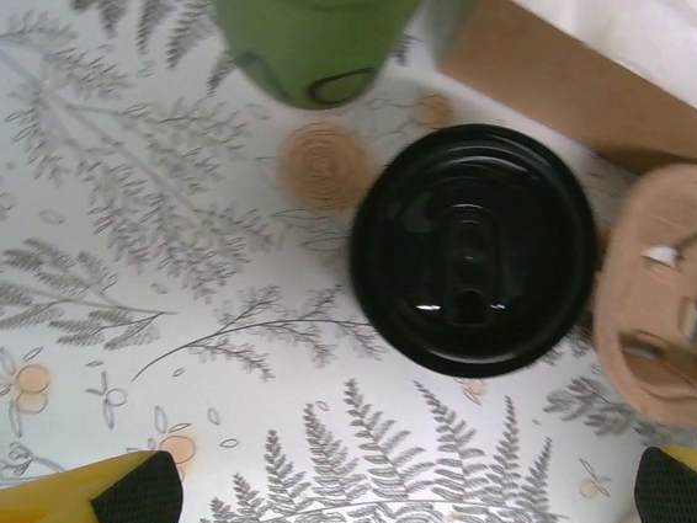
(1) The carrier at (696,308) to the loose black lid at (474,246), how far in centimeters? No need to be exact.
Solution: 13 cm
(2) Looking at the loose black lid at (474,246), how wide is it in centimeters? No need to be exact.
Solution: 9 cm
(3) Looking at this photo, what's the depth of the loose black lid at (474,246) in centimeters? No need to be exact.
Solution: 20 cm
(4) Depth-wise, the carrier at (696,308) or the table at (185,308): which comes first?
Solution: the table
